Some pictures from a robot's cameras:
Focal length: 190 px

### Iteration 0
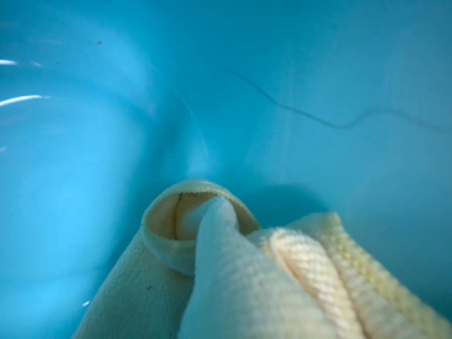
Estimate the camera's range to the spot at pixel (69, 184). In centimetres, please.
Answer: 9.9 centimetres

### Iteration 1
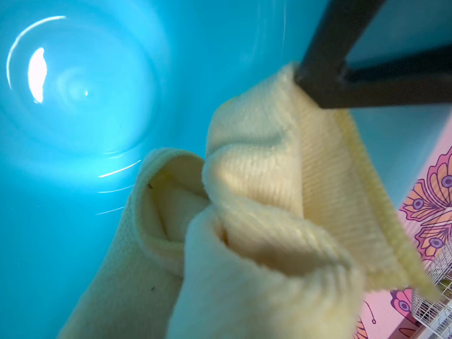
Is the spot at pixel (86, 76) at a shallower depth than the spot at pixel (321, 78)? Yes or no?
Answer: no
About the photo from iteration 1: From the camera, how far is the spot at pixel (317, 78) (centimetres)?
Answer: 7.2 centimetres
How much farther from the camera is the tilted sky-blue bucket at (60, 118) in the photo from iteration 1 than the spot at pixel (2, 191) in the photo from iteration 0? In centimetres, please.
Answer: 8.1 centimetres
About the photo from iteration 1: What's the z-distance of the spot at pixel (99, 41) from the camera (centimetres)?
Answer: 16.1 centimetres
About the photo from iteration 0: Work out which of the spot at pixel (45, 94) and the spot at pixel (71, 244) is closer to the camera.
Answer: the spot at pixel (45, 94)
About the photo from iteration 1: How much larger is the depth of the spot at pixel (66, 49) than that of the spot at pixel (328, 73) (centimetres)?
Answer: 8.4 centimetres
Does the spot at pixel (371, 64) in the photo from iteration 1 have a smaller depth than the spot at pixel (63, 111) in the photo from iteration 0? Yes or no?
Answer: yes
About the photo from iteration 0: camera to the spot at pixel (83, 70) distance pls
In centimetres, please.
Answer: 8.5 centimetres
